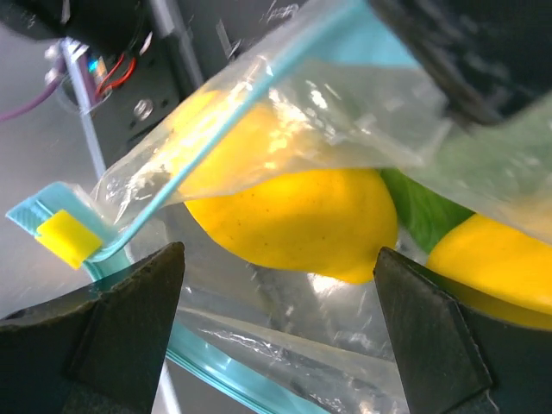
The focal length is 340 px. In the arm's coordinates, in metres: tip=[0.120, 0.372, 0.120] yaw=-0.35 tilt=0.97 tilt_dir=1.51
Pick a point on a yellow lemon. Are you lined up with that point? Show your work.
Yellow lemon: pixel (324, 222)
Spot straight below the gripper: (275, 254)
Gap right in the image ≈ 0.025 m
Gap up in the image ≈ 0.014 m
Image right, in the arm's axes = (cos(yaw), sin(yaw)) = (cos(-0.35), sin(-0.35)) = (0.939, -0.343)
Image up, in the arm's axes = (-sin(yaw), cos(yaw)) = (0.343, 0.939)
Move = gap right × image right + gap up × image up = 0.025 × (0.939, -0.343) + 0.014 × (0.343, 0.939) = (0.028, 0.005) m
Target = tip + move = (0.120, 0.372) + (0.028, 0.005) = (0.148, 0.377) m
Distance to move = √(0.028² + 0.005²) = 0.028 m
Lined up (within 0.02 m)? 0.028 ≥ 0.02, so no
